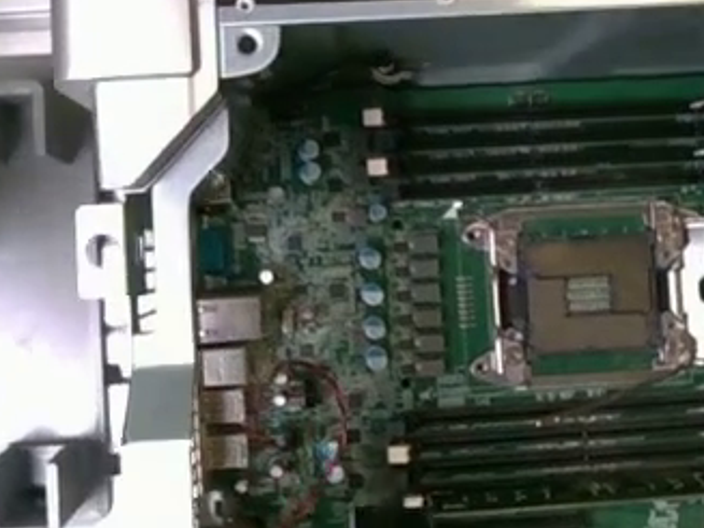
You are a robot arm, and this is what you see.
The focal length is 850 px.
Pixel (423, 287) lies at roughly 14 inches from the camera.
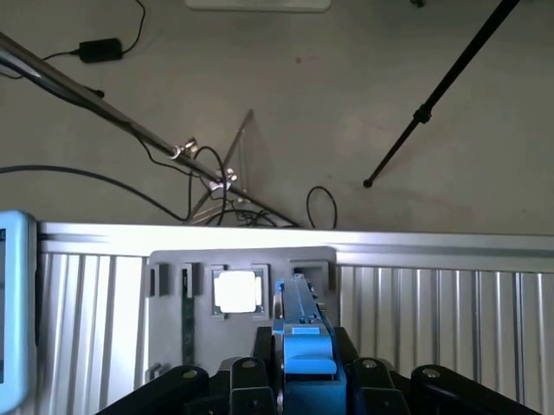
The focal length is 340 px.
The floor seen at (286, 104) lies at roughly 50 inches from the camera.
